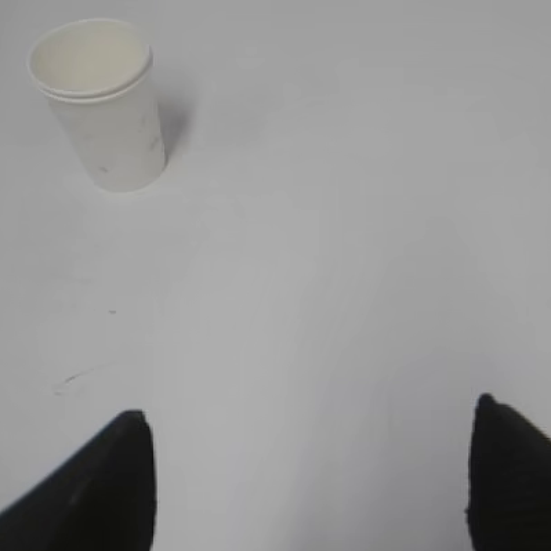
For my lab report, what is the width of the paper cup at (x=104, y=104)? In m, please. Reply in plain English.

The paper cup at (x=104, y=104) is approximately 0.062 m in width.

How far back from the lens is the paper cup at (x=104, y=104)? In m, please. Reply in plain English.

From where the picture was taken, the paper cup at (x=104, y=104) is about 0.393 m away.

